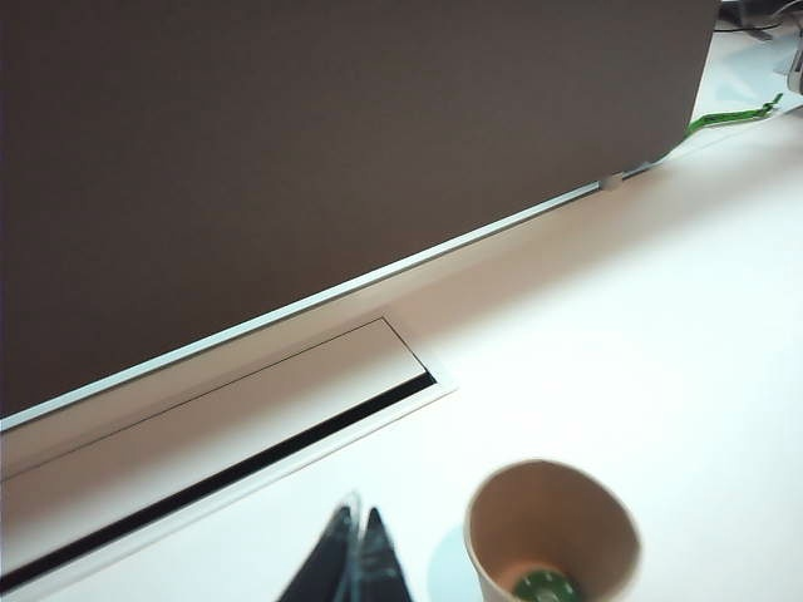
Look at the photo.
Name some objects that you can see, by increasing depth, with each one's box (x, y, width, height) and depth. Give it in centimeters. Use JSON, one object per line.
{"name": "paper cup", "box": [464, 460, 176, 142], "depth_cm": 29.5}
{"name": "dark gray divider panel", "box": [0, 0, 718, 415], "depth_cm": 37.5}
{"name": "green object", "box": [685, 93, 98, 45], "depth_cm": 74.0}

